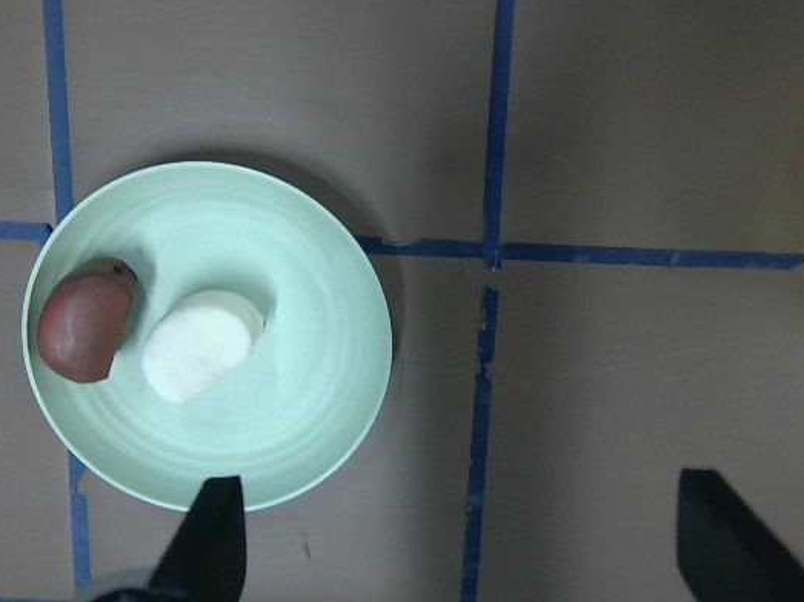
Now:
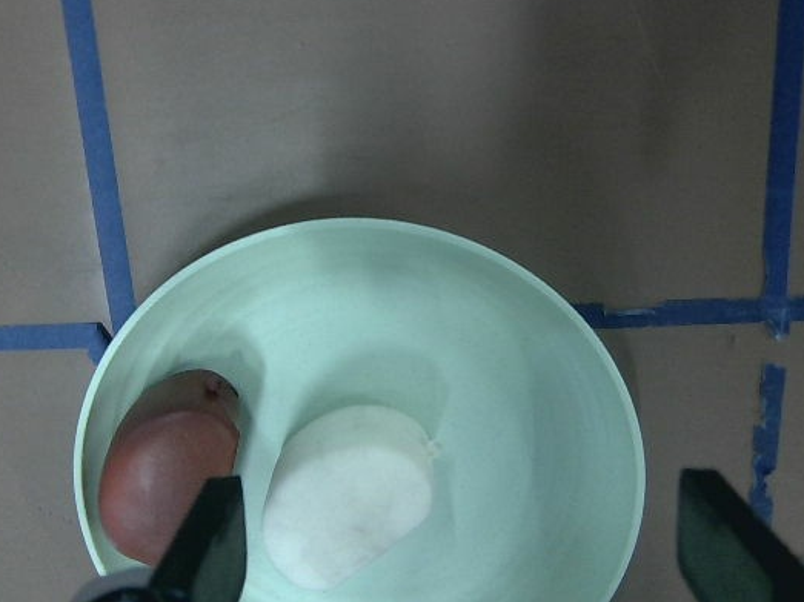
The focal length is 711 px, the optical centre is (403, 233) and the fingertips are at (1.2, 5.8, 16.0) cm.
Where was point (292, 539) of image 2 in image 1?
[160, 364]
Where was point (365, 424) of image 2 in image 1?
[215, 297]
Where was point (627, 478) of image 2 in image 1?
[385, 351]
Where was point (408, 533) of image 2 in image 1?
[235, 367]
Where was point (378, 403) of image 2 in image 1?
[229, 290]
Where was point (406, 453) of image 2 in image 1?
[236, 314]
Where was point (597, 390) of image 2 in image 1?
[367, 292]
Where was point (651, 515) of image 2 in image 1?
[412, 386]
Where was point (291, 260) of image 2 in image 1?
[177, 189]
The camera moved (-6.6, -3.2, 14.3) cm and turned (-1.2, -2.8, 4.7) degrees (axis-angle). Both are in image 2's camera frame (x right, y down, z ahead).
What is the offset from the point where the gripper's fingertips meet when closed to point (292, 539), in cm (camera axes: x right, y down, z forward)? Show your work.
Match in image 1: (160, 364)
Lens distortion: small
With the camera's turn undone = (160, 364) rotated by (1.2, 2.8, -4.7) degrees = (210, 365)
Shift in y = 365 − 539 = -174 px
Pixels from centre = 365 − 233 = 132 px
Depth = (focal length × move down − pixels from centre × move ahead) / shift = (711 × (-3.2) − 132 × 14.3) / (-174) = (-2275.2 − 1887.6) / (-174) = -4162.8 / (-174) = 23.9 cm
Right of the camera = (x − centre x) × depth / focal length = (292 − 403) × 23.9 / 711 = -3.7 cm
Down from the camera = (y − centre y) × depth / focal length = (539 − 233) × 23.9 / 711 = 10.3 cm
Offset = (right, down, depth) − fingertips = (-3.7, 10.3, 23.9) − (1.2, 5.8, 16.0) = (-4.9, 4.5, 7.9) cm
Between the fingers? no
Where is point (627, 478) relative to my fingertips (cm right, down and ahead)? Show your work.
Match in image 1: (385, 351)
Lens distortion: small
With the camera's turn undone = (385, 351) rotated by (1.2, 2.8, -4.7) degrees = (429, 335)
Shift in x = 429 − 627 = -198 px
Pixels from centre = 429 − 403 = 26 px
Depth = (focal length × move right − pixels from centre × move ahead) / shift = (711 × (-6.6) − 26 × 14.3) / (-198) = (-4692.6 − 371.8) / (-198) = -5064.4 / (-198) = 25.6 cm
Right of the camera = (x − centre x) × depth / focal length = (627 − 403) × 25.6 / 711 = 8.1 cm
Down from the camera = (y − centre y) × depth / focal length = (478 − 233) × 25.6 / 711 = 8.8 cm
Offset = (right, down, depth) − fingertips = (8.1, 8.8, 25.6) − (1.2, 5.8, 16.0) = (6.9, 3.0, 9.6) cm
Between the fingers? no
